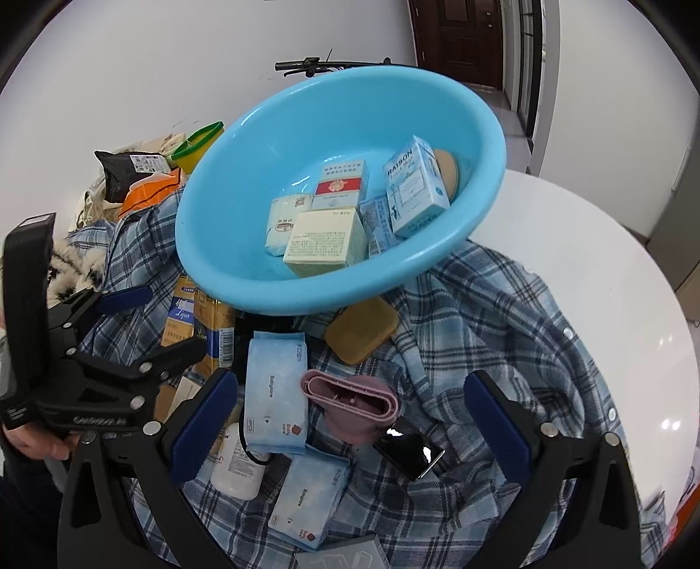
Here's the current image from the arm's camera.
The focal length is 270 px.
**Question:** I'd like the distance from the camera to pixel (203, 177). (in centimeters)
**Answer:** About 24.5 cm

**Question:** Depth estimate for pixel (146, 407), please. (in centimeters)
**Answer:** About 9.3 cm

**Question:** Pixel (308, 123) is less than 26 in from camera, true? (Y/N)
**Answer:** Y

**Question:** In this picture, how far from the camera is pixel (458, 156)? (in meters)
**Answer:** About 0.214 m

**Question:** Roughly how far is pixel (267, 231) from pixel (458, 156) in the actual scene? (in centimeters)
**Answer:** About 22.2 cm

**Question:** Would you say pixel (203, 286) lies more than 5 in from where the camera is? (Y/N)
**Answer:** Y

